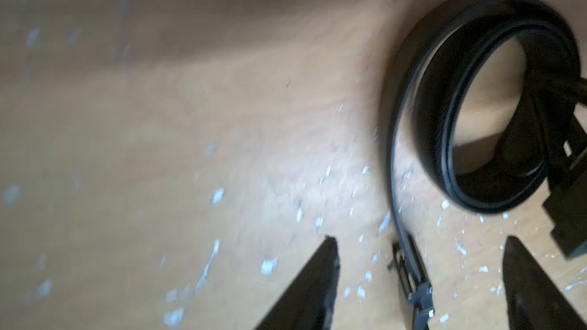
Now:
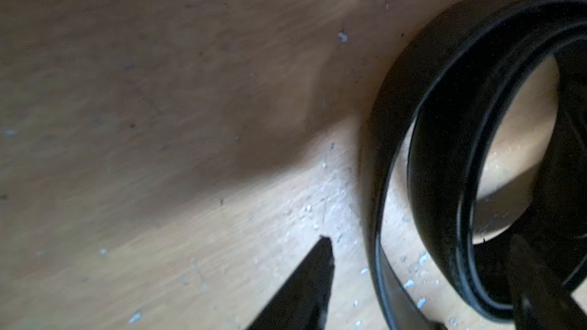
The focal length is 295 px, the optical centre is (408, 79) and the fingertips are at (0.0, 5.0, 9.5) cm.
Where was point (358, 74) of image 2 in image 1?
[395, 23]
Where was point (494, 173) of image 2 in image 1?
[470, 126]
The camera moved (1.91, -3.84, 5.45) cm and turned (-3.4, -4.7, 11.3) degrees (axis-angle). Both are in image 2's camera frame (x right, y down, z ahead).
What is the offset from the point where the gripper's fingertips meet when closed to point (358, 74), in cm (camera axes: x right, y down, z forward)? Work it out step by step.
In image 1: (395, 23)
Lens distortion: small
Corrected for the turn = (395, 23) rotated by (3.4, 4.7, -11.3) degrees = (406, 6)
Disparity in y = 6 - 74 = -68 px
Pixels from centre = 6 - 79 = -73 px
Depth = (focal length × move down - pixels from centre × move ahead) / disparity = (295 × (-3.84) - (-73) × 5.45) / (-68) = (-1132.8 - (-397.85)) / (-68) = -734.95 / (-68) = 10.8 cm
Right of the camera = (x - centre x) × depth / focal length = (358 - 408) × 10.8 / 295 = -1.8 cm
Down from the camera = (y - centre y) × depth / focal length = (74 - 79) × 10.8 / 295 = -0.2 cm
Offset = (right, down, depth) - fingertips = (-1.8, -0.2, 10.8) - (0.0, 5.0, 9.5) = (-1.8, -5.2, 1.3) cm
Between the fingers? no
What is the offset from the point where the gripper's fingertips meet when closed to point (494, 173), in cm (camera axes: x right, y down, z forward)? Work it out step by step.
In image 1: (470, 126)
Lens distortion: small
Corrected for the turn = (470, 126) rotated by (3.4, 4.7, -11.3) degrees = (502, 94)
Disparity in y = 94 - 173 = -79 px
Pixels from centre = 94 - 79 = 15 px
Depth = (focal length × move down - pixels from centre × move ahead) / disparity = (295 × (-3.84) - 15 × 5.45) / (-79) = (-1132.8 - 81.75) / (-79) = -1214.55 / (-79) = 15.4 cm
Right of the camera ≈ 4.5 cm
Down from the camera ≈ 4.5 cm
Offset = (right, down, depth) - fingertips = (4.5, 4.5, 15.4) - (0.0, 5.0, 9.5) = (4.5, -0.5, 5.9) cm
Between the fingers? no
